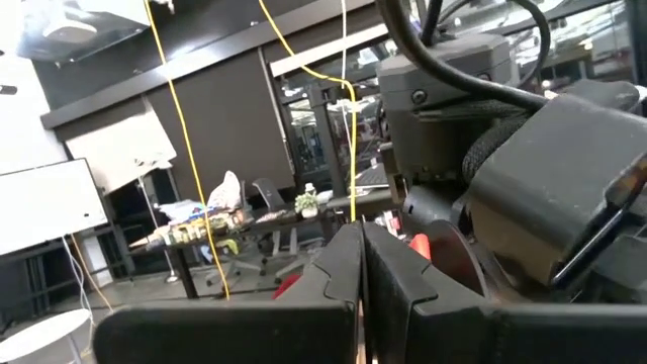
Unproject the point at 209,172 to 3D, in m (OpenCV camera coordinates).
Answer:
(-1.331, -0.149, 3.724)

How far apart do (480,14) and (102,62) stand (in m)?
4.278

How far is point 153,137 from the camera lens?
4.059 m

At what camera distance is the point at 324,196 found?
237.6cm

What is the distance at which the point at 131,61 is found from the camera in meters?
3.752

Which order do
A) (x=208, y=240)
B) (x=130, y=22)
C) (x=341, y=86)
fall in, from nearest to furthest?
(x=341, y=86) < (x=208, y=240) < (x=130, y=22)

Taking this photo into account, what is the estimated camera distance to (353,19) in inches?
129.22

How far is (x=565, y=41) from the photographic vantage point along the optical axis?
3.069m

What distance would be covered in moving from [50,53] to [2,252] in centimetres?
214.8

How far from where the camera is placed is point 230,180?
3529 mm

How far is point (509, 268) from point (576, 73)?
3943 mm

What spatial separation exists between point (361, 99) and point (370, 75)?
2.346 metres

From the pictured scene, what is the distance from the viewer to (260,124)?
11.531ft

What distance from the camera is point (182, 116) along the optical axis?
3567 millimetres

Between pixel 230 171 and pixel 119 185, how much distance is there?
6.082 feet

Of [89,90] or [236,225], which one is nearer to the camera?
[236,225]

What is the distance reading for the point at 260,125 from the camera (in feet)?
11.538

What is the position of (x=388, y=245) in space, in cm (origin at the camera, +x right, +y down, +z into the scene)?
(1.6, 1.6, 8.7)

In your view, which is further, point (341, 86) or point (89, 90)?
point (89, 90)

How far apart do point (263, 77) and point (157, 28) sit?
1.338 meters

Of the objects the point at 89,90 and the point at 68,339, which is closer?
the point at 68,339

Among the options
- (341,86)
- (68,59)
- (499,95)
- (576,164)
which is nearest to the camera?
(576,164)

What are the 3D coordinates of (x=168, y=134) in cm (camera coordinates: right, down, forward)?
(-188.3, -60.0, 387.2)
